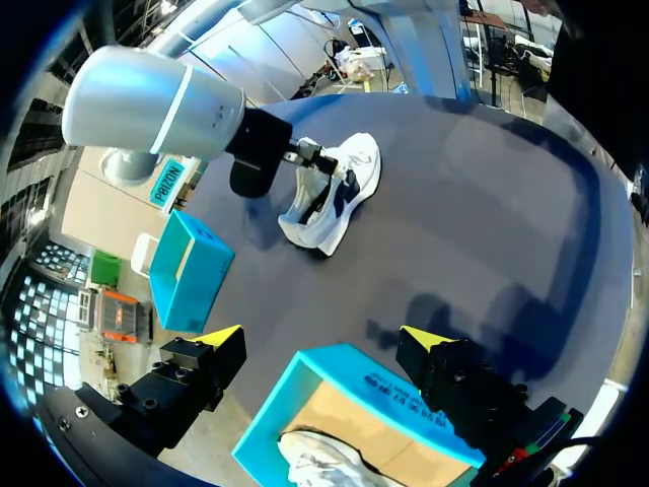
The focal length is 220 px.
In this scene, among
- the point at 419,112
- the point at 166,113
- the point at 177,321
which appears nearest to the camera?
the point at 166,113

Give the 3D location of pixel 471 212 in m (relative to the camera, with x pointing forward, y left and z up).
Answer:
(0.313, -0.264, 0.064)

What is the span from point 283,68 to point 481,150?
2612mm

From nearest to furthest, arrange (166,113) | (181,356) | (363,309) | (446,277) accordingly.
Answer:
(181,356) < (166,113) < (446,277) < (363,309)

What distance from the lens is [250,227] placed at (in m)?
0.594

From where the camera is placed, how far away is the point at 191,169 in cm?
152.0

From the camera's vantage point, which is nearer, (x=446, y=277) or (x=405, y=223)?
(x=446, y=277)

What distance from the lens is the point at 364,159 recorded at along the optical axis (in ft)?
1.312

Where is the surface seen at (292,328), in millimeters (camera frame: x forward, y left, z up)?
(423, 63, -166)

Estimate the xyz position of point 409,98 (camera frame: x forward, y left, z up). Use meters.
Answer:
(0.454, -0.240, 0.415)

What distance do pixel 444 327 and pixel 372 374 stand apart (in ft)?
0.445

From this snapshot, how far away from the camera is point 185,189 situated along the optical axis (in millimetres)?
1594

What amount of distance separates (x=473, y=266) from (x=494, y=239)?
6.3 centimetres

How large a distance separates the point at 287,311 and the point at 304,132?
542 millimetres

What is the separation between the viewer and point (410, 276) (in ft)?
1.118

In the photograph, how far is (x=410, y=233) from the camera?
36.3cm

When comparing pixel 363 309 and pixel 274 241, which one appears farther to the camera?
pixel 274 241

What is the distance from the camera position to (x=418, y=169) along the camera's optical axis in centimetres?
38.9

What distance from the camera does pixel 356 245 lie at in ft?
1.347

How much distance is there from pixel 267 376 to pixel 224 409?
242 mm

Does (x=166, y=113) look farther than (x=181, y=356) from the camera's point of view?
Yes

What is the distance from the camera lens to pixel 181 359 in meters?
0.061

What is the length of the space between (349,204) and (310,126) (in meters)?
0.384
